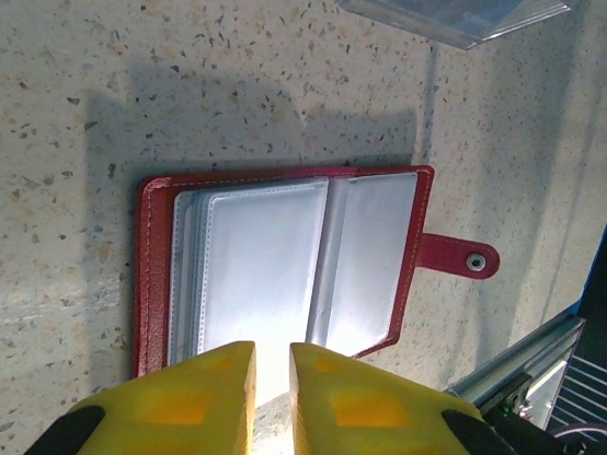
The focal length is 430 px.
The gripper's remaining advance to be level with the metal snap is 132 mm.
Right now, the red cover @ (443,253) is 180 mm from the gripper tips.
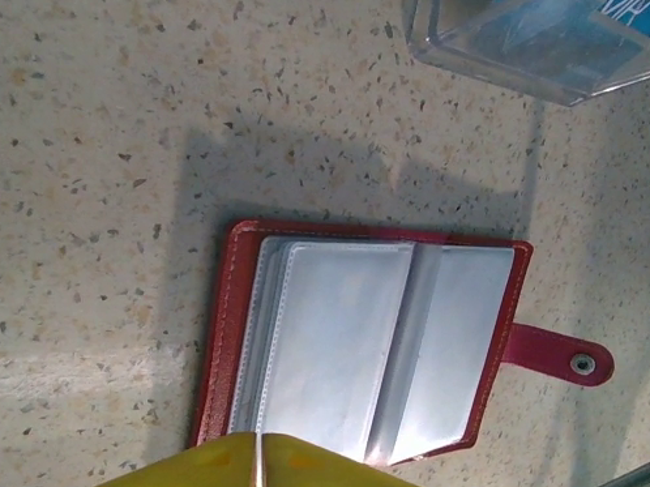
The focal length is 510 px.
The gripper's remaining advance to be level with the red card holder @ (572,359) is 128 mm.
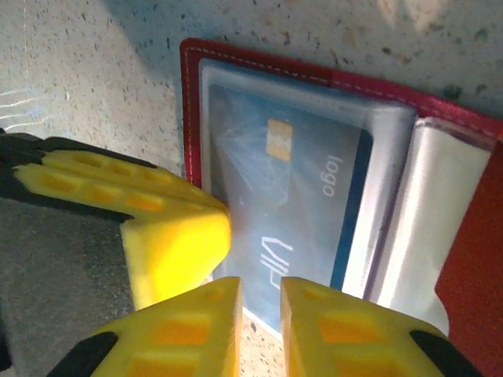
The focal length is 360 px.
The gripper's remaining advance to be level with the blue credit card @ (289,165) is 21 mm.
